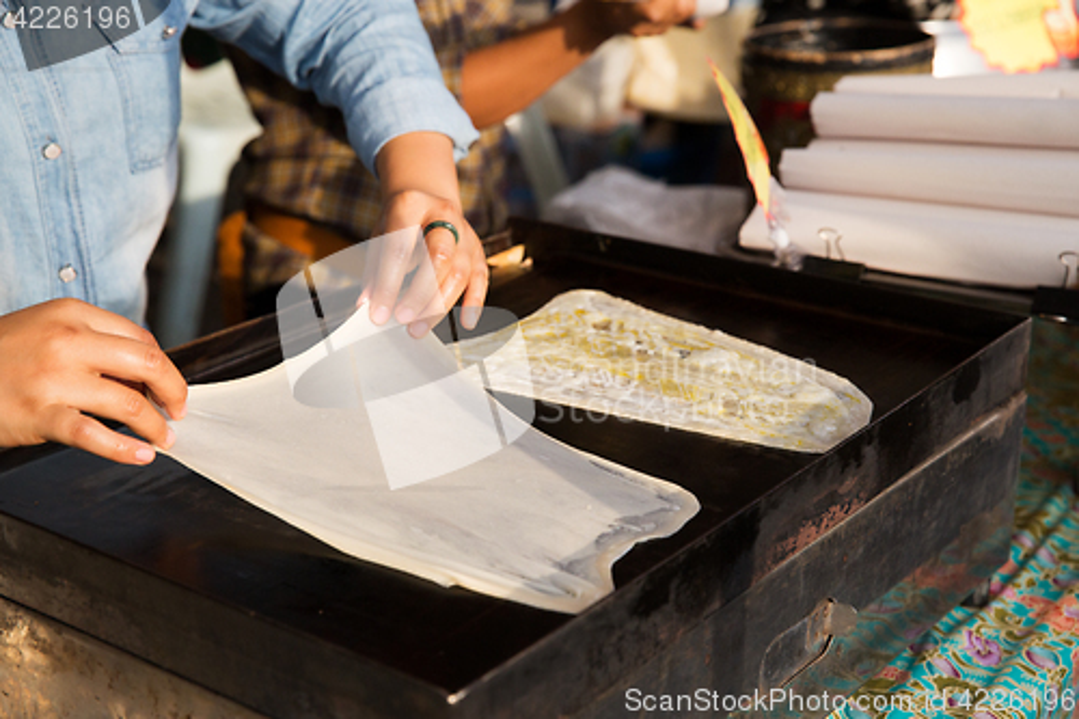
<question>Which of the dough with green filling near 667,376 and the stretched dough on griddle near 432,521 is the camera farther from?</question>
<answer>The dough with green filling</answer>
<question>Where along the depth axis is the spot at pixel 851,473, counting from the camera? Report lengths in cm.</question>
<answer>104.2cm</answer>
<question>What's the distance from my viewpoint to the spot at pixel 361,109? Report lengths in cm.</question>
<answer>140.4cm</answer>
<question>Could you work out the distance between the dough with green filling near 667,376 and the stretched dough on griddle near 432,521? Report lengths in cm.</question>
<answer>29.7cm</answer>
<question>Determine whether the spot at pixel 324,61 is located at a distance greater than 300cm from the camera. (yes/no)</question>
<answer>No</answer>
